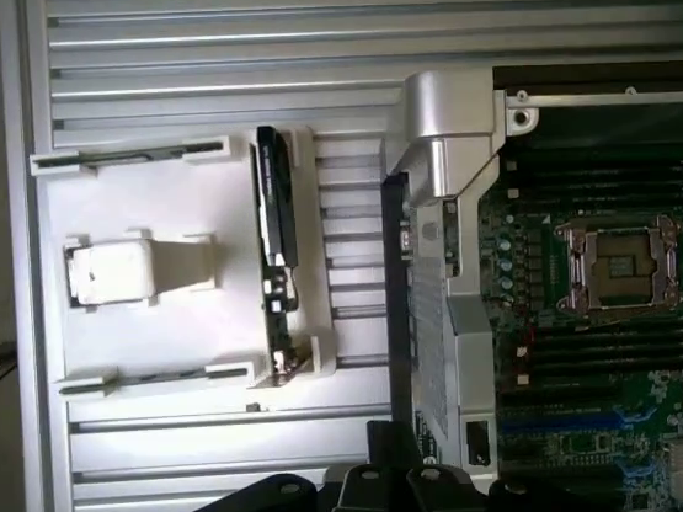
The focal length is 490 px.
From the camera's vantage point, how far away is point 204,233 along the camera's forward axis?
0.377m

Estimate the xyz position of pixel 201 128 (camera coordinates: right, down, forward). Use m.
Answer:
(-0.111, -0.101, 0.385)

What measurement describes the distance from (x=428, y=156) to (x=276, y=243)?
0.120 meters

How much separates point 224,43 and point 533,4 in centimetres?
24.8

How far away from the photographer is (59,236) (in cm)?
37.8

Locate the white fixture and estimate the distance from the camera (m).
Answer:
(159, 308), 0.378 m

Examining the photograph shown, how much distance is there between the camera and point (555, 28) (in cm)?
37.7

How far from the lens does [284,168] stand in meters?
0.325

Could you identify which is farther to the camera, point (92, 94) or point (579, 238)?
point (92, 94)

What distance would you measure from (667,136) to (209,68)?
0.348m

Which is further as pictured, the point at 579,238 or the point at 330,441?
the point at 330,441

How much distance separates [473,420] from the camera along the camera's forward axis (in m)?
0.214

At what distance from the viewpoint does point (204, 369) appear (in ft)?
1.225

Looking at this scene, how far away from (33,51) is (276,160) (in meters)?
0.239

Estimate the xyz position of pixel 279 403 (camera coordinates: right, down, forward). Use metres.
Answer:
(-0.048, 0.116, 0.384)

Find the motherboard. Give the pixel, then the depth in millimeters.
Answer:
(613, 360), 364 millimeters

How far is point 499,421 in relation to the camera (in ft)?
1.200

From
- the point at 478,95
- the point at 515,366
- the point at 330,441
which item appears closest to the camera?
the point at 478,95

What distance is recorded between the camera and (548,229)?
1.196 ft
